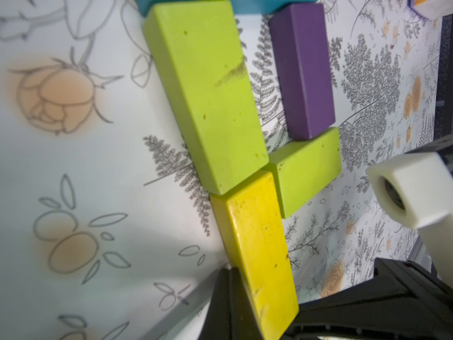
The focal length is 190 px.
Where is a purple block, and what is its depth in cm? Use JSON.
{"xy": [301, 70], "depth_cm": 9.4}
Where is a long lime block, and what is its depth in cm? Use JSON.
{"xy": [207, 97], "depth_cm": 6.6}
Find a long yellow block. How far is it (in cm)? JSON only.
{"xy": [257, 250], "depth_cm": 8.9}
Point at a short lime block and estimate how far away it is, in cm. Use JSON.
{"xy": [307, 170], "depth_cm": 10.5}
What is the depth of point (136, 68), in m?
0.07
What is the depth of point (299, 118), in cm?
10.5
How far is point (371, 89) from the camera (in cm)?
18.0
